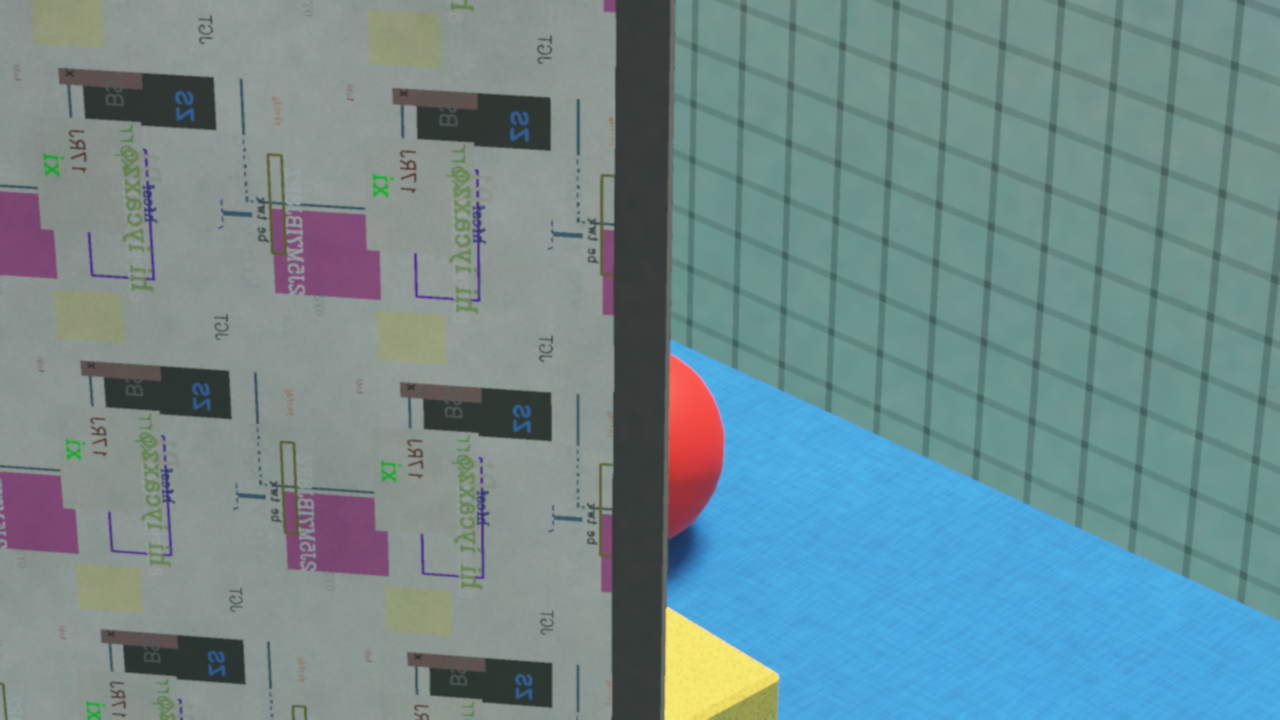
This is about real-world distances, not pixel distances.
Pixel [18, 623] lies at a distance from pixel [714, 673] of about 47 centimetres.
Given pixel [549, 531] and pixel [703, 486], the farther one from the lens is pixel [703, 486].
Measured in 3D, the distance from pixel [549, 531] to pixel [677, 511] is 57 centimetres.
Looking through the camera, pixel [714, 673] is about 115 centimetres away.
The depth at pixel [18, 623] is 70 centimetres.
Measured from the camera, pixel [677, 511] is 124 centimetres away.
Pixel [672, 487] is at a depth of 123 centimetres.
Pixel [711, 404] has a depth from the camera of 125 centimetres.
